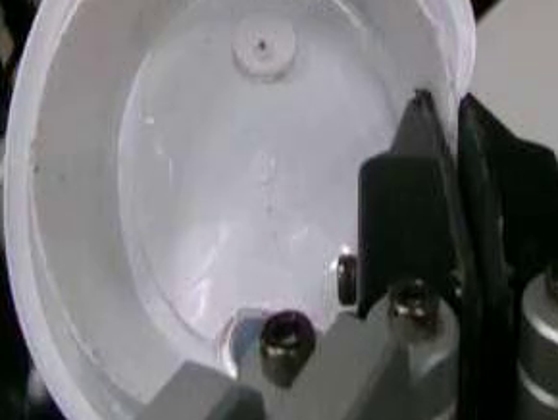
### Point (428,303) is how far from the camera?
It's roughly 3.4 inches from the lens.

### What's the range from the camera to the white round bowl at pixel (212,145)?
Roughly 6.5 inches.

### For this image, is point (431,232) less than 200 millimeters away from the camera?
Yes

